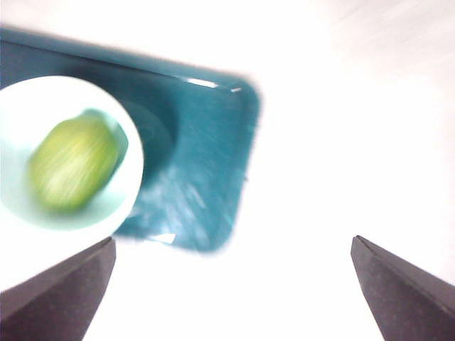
Ignoring sideways offset, the dark teal rectangular tray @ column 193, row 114 is ahead of the fingertips along the gripper's pointing direction by 16.6 cm.
The lateral correction needed for the dark teal rectangular tray is to the left.
